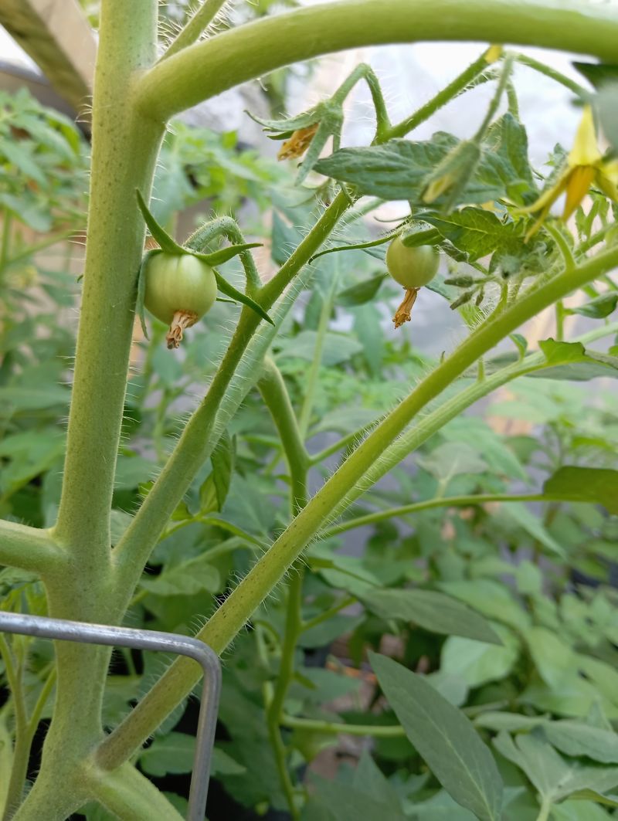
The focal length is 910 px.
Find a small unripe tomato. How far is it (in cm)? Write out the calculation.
Location: (178, 291)
Opposite edges: (176, 255), (178, 347)
Apparent size = sqrt((178 - 176)^2 + (347 - 255)^2) = 92 px
Physical size ≈ 2.1 cm
Depth = focal length * physical size / apparent size = 910 * 2.1 / 92 = 20.8 cm
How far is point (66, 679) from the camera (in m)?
0.259
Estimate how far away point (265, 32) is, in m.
0.187
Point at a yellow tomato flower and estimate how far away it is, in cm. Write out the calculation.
Location: (578, 174)
Opposite edges: (526, 239), (592, 110)
Apparent size = sqrt((592 - 526)^2 + (239 - 110)^2) = 145 px
Physical size ≈ 3.0 cm
Depth = focal length * physical size / apparent size = 910 * 3.0 / 145 = 18.8 cm
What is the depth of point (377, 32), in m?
0.176
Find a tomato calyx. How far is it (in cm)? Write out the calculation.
Location: (189, 279)
Opposite edges: (139, 273), (257, 287)
Apparent size = sqrt((257 - 139)^2 + (287 - 273)^2) = 119 px
Physical size ≈ 2.7 cm
Depth = focal length * physical size / apparent size = 910 * 2.7 / 119 = 20.6 cm
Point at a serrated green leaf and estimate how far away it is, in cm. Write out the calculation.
Location: (477, 232)
Opposite edges: (422, 218), (523, 243)
Apparent size = sqrt((523 - 422)^2 + (243 - 218)^2) = 104 px
Physical size ≈ 2.4 cm
Depth = focal length * physical size / apparent size = 910 * 2.4 / 104 = 21.0 cm
